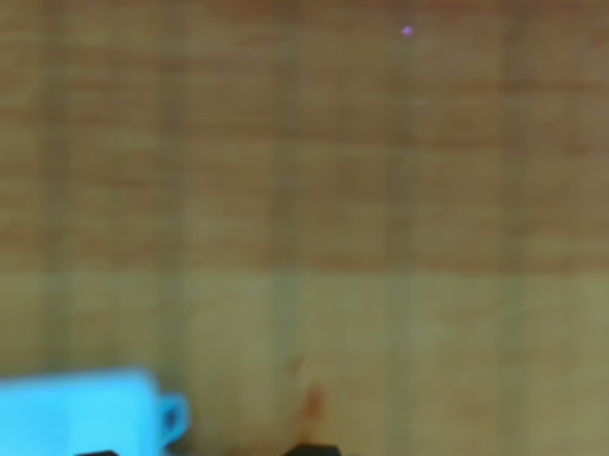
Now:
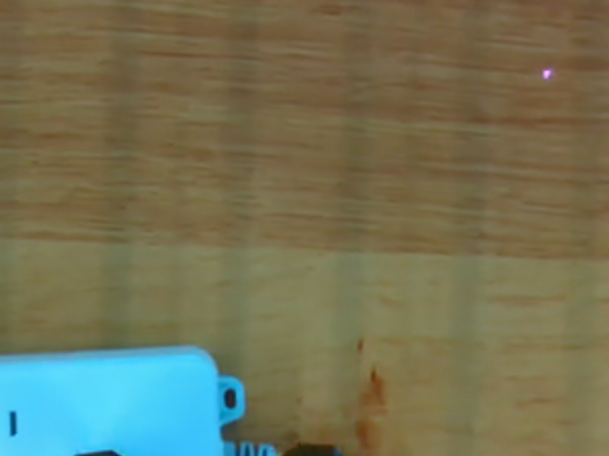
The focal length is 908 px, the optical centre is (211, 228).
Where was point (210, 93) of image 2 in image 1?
[142, 124]
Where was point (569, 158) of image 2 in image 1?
[497, 178]
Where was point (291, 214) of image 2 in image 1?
[224, 241]
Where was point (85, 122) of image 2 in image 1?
[19, 155]
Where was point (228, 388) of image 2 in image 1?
[169, 408]
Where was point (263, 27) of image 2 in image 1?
[192, 56]
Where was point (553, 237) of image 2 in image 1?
[482, 255]
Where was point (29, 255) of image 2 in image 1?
out of view
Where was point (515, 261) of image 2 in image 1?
[445, 280]
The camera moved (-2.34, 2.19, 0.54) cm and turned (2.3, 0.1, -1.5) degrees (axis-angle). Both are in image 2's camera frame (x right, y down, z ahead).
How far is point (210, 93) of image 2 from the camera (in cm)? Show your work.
Match in image 1: (142, 124)
Lens distortion: small
With the camera's turn undone = (142, 124) rotated by (-2.3, -0.1, 1.5) degrees = (143, 159)
Parallax in x = 143 - 210 = -67 px
Pixels from centre = 143 - 211 = -68 px
Depth = (focal length · move right - pixels from centre · move ahead) / parallax = (908 · (-2.34) - (-68) · 0.54) / (-67) = (-2124.72 - (-36.72)) / (-67) = -2088 / (-67) = 31.2 cm
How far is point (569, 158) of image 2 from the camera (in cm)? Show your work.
Match in image 1: (497, 178)
Lens distortion: small
With the camera's turn undone = (497, 178) rotated by (-2.3, -0.1, 1.5) degrees = (496, 222)
Parallax in x = 496 - 569 = -73 px
Pixels from centre = 496 - 211 = 285 px
Depth = (focal length · move right - pixels from centre · move ahead) / parallax = (908 · (-2.34) - 285 · 0.54) / (-73) = (-2124.72 - 153.9) / (-73) = -2278.62 / (-73) = 31.2 cm
